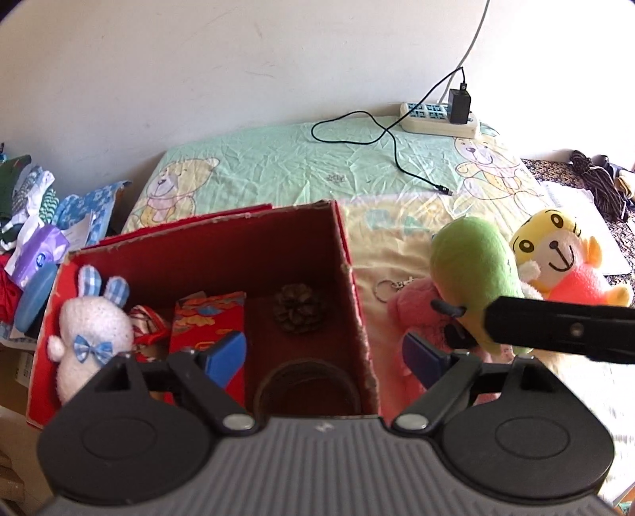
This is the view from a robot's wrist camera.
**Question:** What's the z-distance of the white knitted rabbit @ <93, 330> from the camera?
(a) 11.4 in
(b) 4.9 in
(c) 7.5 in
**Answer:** c

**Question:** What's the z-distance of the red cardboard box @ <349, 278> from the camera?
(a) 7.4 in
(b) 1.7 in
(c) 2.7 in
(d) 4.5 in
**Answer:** a

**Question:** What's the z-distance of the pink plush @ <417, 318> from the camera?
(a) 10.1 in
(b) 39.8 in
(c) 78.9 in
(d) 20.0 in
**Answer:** a

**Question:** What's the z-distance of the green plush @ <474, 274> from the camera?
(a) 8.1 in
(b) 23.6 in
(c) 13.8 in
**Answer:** a

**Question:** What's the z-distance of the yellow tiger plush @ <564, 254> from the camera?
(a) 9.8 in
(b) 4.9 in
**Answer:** a

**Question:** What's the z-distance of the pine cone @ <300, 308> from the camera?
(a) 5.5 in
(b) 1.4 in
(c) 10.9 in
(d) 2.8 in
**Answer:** c

